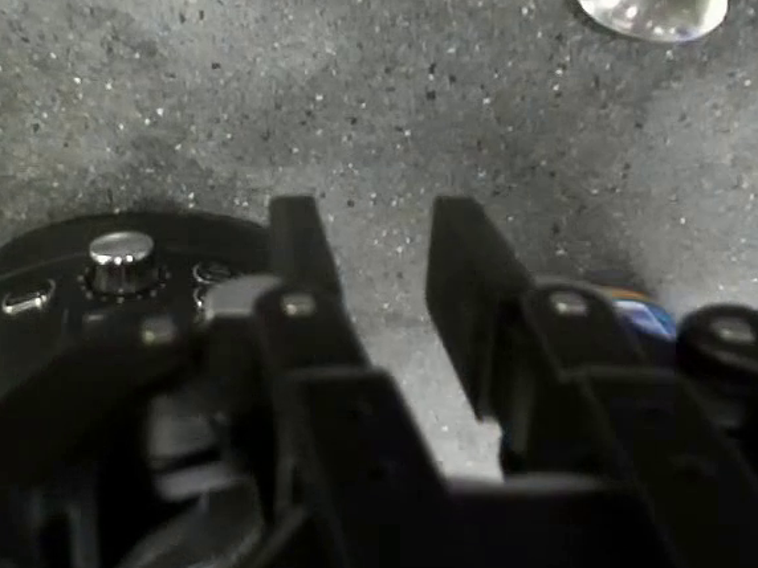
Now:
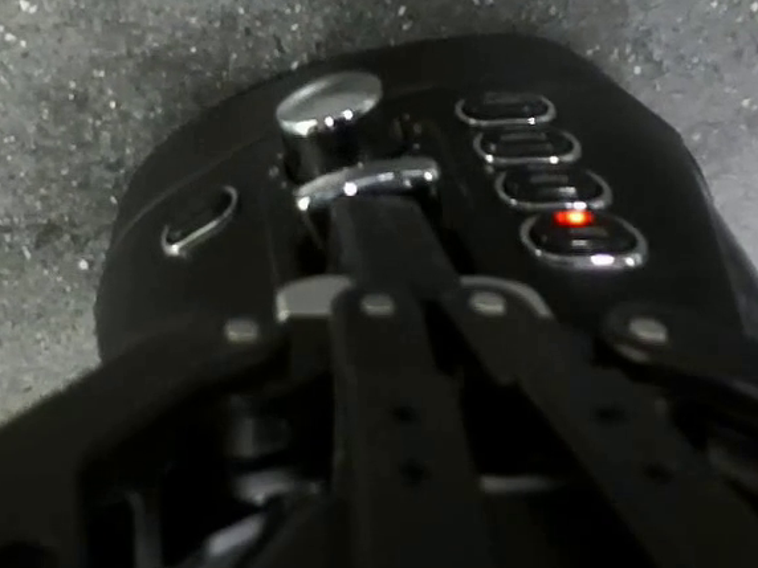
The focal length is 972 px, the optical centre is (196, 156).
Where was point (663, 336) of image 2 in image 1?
on the gripper
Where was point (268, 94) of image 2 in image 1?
[93, 227]
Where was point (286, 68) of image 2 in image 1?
[111, 211]
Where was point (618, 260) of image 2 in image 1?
hidden
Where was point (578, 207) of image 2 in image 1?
hidden
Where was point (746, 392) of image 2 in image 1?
on the gripper
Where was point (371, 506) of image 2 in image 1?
on the gripper
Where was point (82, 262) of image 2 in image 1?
out of view
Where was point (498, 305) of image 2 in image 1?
on the gripper
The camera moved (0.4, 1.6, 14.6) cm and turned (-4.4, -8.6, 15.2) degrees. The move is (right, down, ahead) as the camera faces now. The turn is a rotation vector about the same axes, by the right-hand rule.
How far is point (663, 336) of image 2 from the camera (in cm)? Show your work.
Same point in image 1: it moves with the camera, so can't triangulate
Estimated depth ≈ 11.8 cm
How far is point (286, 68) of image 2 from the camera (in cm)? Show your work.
Same point in image 1: (111, 211)
Lens distortion: small
Without the rotation = (111, 211) rotated by (4.4, 8.6, -15.2) degrees = (263, 138)
Disparity in y = 138 - 68 = 70 px
Pixels from centre = 138 - 156 = -18 px
Depth = (focal length · move down - pixels from centre · move ahead) / disparity = (972 · 1.6 - (-18) · 14.6) / 70 = (1555.2 - (-262.8)) / 70 = 1818 / 70 = 26.0 cm
